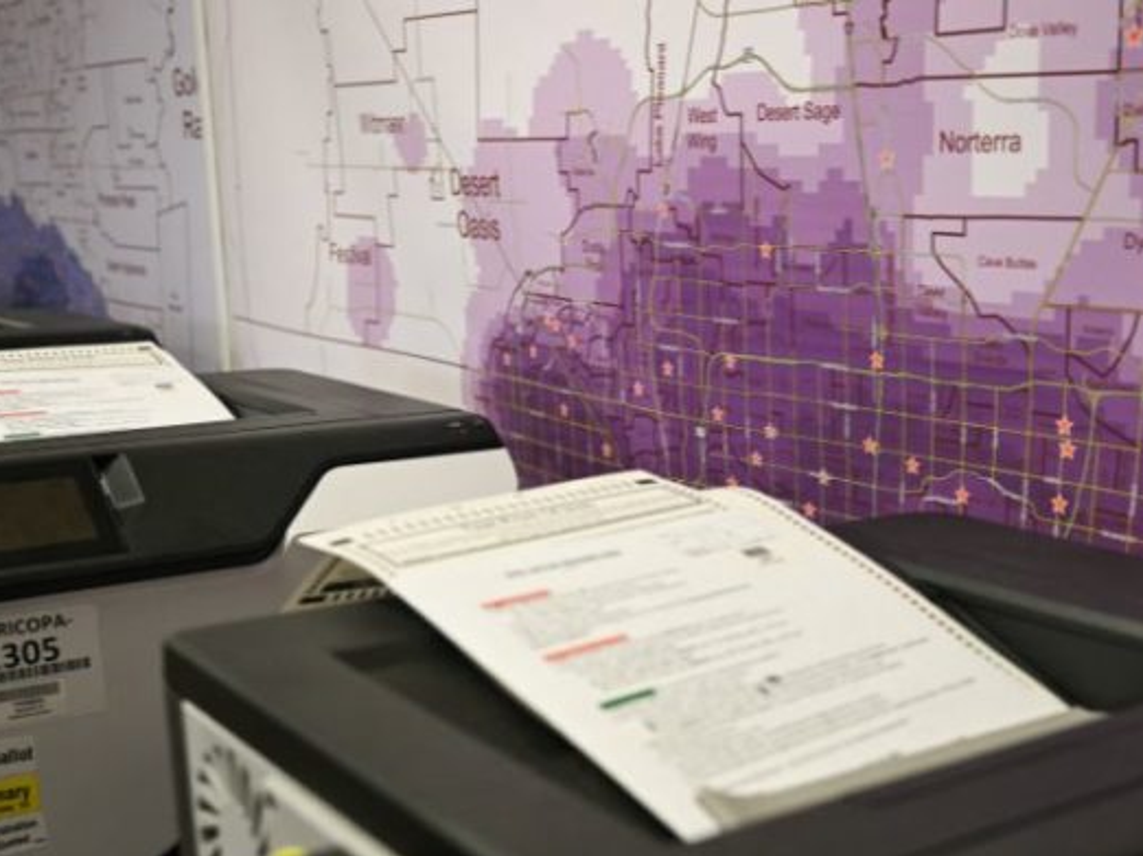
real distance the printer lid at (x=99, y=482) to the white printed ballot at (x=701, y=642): 0.471 m
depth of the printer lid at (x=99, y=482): 1.116 m
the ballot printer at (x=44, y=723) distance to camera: 1.095 m
